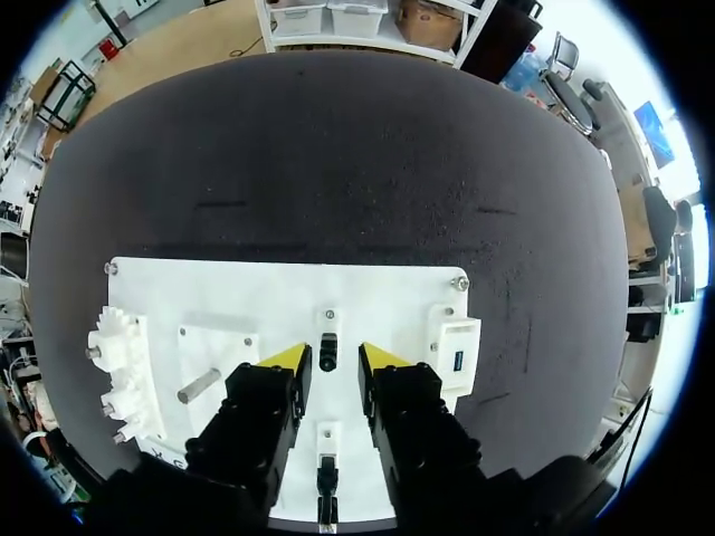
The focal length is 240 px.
1. If you stretched a string from the spot at pixel (332,95) straight to the spot at pixel (253,223), how long would it be, in inches?
5.0 in
2. How far off is the spot at pixel (446,111) from the spot at pixel (162,190), in inches?
10.1 in
3. what is distance of the USB socket block to the camera
Answer in inches. Don't guess: give n/a if it isn't shown.
4.7 in
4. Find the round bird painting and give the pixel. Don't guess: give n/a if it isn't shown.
n/a
